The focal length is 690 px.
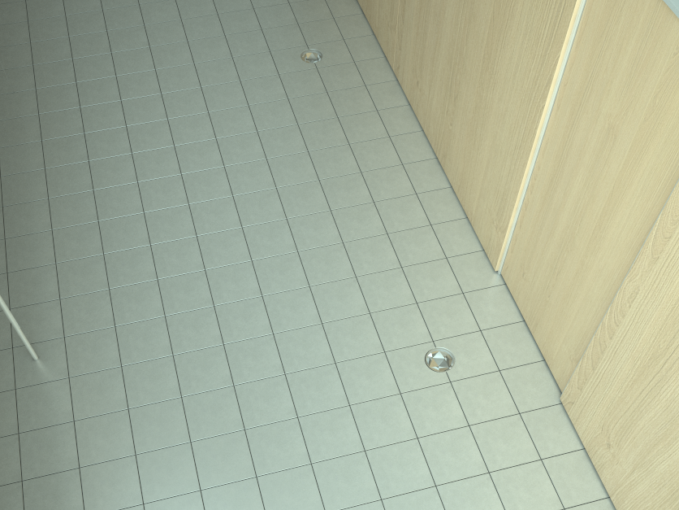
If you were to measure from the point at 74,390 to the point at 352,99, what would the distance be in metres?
3.27

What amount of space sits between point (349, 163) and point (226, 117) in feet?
3.60

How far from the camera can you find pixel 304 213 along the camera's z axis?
17.1ft

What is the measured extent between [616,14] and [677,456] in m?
1.93

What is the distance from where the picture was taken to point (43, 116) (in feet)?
19.4

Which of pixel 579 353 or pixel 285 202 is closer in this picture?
pixel 579 353

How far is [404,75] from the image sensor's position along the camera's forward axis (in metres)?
6.07

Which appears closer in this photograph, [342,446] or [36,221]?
[342,446]

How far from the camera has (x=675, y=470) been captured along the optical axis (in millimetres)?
3095

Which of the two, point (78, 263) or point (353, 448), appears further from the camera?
point (78, 263)

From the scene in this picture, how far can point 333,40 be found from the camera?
6650mm

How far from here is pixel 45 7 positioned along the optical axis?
6.94 metres

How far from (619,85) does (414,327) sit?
1781mm

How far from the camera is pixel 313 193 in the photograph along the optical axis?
17.5 ft

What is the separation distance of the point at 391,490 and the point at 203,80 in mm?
3939

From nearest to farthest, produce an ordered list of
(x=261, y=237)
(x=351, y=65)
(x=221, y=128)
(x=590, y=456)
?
(x=590, y=456)
(x=261, y=237)
(x=221, y=128)
(x=351, y=65)

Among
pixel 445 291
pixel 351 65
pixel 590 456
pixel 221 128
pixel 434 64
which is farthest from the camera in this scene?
pixel 351 65

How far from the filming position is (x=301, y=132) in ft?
19.1

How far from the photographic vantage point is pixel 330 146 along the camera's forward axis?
5.70 meters

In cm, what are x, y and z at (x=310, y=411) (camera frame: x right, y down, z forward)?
(-17, 91, 405)

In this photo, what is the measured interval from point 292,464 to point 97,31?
456 centimetres

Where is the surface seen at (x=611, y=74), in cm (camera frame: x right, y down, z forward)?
(120, -76, 343)

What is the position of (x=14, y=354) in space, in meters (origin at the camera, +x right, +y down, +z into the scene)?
(-2.04, 0.60, 4.31)
